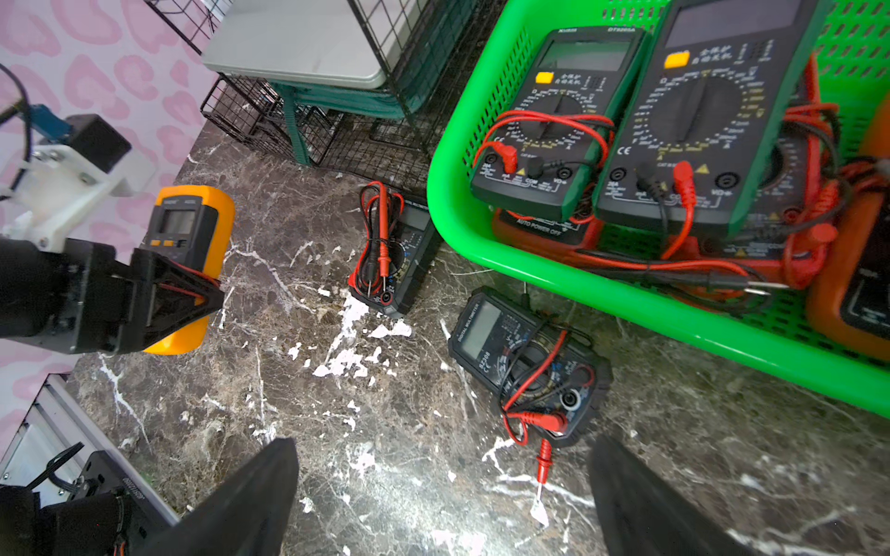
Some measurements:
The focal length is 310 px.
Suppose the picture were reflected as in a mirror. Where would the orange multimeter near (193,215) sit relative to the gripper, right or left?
Right
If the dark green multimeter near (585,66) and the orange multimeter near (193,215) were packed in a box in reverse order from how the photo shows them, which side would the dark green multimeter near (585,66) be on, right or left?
Left
